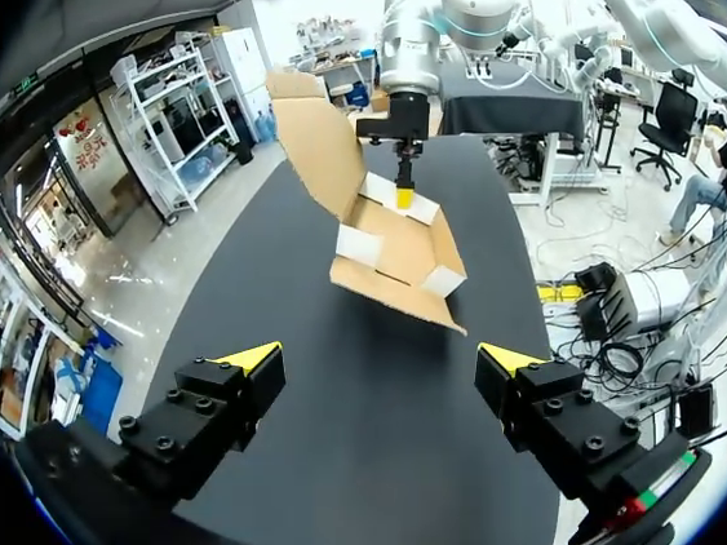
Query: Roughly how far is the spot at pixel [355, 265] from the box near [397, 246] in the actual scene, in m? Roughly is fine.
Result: The distance is about 0.10 m.
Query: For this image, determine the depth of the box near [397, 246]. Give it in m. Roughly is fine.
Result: The depth is 0.37 m.
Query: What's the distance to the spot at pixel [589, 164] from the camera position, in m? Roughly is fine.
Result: Somewhere near 1.24 m.
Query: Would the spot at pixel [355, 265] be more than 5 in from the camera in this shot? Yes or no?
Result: yes
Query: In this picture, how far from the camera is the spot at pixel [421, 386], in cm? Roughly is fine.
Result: The depth is 32 cm.
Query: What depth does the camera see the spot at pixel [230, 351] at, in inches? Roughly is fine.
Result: Its depth is about 17 in.
